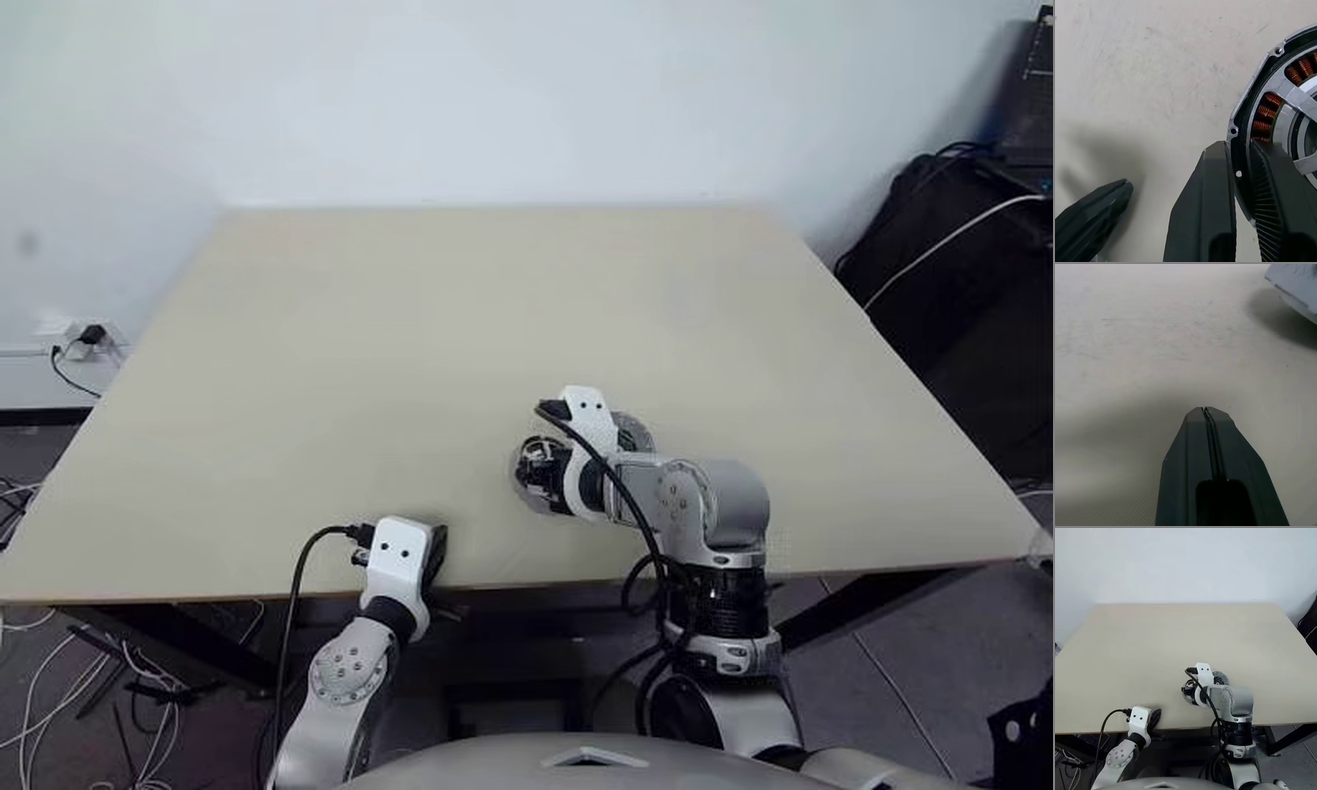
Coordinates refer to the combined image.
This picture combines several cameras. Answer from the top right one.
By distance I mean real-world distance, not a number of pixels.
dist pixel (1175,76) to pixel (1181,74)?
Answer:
Looks like 0.2 inches.
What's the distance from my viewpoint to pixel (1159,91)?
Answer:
Roughly 7.7 inches.
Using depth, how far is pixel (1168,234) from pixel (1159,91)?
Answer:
Looks like 5.6 inches.
